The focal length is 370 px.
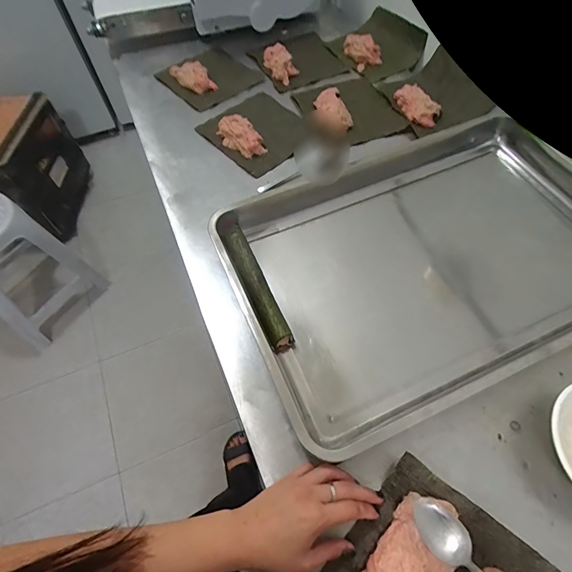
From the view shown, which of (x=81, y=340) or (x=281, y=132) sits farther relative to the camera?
(x=81, y=340)

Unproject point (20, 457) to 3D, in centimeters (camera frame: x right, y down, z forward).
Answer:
(-85.6, 55.4, 118.1)

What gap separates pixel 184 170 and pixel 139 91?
0.244 m

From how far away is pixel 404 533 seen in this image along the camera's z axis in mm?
367

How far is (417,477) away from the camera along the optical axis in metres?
0.383

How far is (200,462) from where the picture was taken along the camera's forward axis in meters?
1.182

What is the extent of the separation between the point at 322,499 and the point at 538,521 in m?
0.239

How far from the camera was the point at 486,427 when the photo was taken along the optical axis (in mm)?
436

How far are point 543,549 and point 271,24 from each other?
3.370 feet

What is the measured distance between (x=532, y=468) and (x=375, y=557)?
20.9 cm

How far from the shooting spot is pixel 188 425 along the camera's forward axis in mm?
1214

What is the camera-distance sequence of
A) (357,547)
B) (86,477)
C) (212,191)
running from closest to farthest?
(357,547) → (212,191) → (86,477)

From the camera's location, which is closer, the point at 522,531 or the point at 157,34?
the point at 522,531

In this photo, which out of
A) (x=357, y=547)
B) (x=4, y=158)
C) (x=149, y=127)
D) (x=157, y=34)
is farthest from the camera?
(x=4, y=158)

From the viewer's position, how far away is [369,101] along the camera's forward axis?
75.8cm

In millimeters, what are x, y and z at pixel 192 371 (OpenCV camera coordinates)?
(-335, 305, 1310)

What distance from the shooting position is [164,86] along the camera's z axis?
79.9cm

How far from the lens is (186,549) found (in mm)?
321

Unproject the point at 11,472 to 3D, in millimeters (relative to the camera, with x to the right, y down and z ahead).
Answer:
(-864, 587, 1150)

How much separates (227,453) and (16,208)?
101.6 cm

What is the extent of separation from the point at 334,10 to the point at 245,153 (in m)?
0.653

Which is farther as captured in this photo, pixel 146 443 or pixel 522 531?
pixel 146 443

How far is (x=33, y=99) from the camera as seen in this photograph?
1275 millimetres
